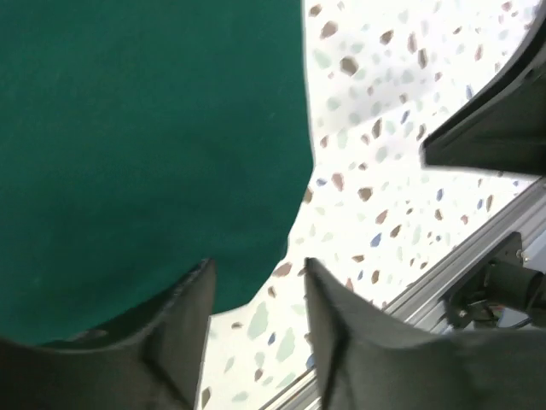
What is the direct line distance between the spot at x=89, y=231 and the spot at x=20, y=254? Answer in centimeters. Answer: about 3.2 cm
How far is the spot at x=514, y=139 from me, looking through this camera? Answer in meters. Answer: about 0.211 m
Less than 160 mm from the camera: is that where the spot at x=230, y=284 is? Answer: no
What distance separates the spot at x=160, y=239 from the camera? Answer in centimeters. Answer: about 19.8 cm
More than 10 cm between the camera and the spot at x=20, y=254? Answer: yes
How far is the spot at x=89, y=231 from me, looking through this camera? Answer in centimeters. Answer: about 17.9 cm
